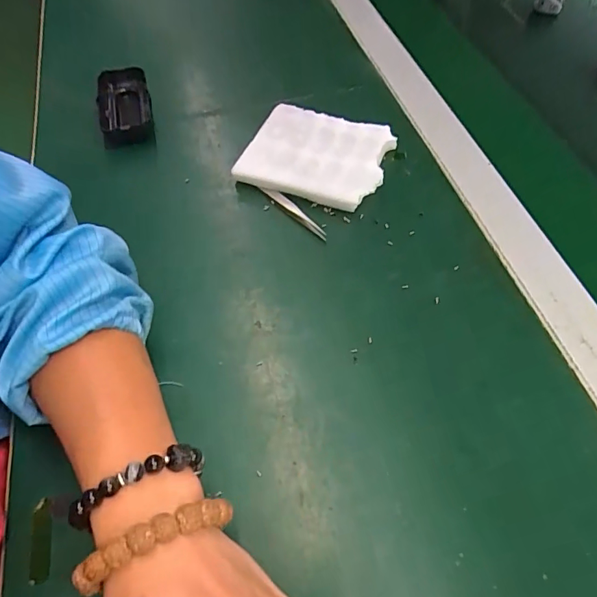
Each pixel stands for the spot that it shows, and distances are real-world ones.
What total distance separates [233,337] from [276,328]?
3.4cm

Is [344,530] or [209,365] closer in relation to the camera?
[344,530]

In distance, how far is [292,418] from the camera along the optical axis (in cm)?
32.1

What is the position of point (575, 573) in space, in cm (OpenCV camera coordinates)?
(16.1, 15.9, 26.5)

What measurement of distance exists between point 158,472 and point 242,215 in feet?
0.845

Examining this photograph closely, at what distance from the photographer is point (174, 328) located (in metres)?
0.366

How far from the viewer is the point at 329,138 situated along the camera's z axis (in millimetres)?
456

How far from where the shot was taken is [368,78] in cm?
51.9

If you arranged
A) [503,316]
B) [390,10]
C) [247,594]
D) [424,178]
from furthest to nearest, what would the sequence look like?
[390,10] > [424,178] > [503,316] > [247,594]

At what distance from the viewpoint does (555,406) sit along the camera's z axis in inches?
12.45

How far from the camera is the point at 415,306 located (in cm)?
36.8

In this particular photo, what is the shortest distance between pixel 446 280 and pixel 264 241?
15.9 cm

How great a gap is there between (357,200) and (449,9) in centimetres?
75.6

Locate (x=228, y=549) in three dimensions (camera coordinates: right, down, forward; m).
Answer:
(-0.035, 0.125, 0.227)

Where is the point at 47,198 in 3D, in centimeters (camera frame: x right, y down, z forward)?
(-15.1, -6.0, 27.6)

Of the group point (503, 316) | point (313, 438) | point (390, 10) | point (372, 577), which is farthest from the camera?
point (390, 10)

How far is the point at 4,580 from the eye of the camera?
27.1cm

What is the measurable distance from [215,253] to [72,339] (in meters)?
0.188

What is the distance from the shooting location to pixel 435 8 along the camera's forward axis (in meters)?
0.908

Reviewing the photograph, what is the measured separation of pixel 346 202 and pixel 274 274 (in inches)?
3.80

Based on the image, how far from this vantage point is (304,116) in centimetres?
48.1

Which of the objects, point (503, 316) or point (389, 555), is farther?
point (503, 316)

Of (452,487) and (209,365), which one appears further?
(209,365)
